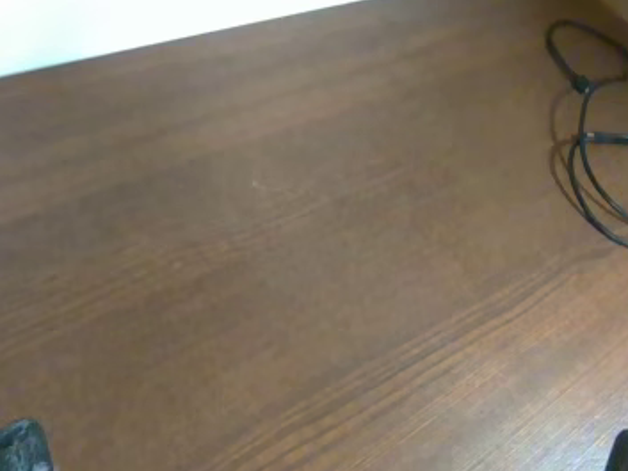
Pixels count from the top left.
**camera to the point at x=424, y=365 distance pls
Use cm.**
45.8 cm.

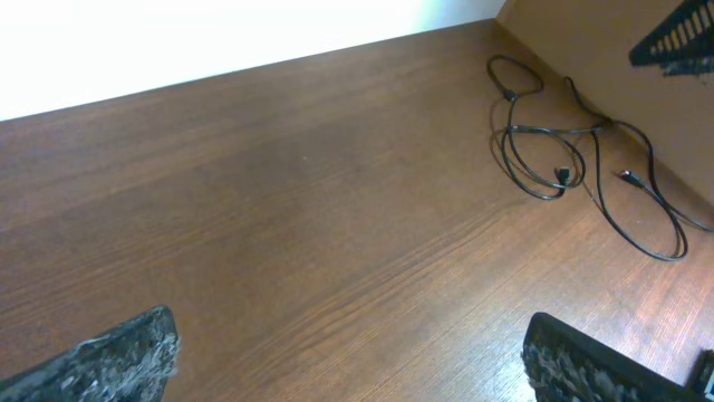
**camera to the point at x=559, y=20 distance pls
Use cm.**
83.8 cm.

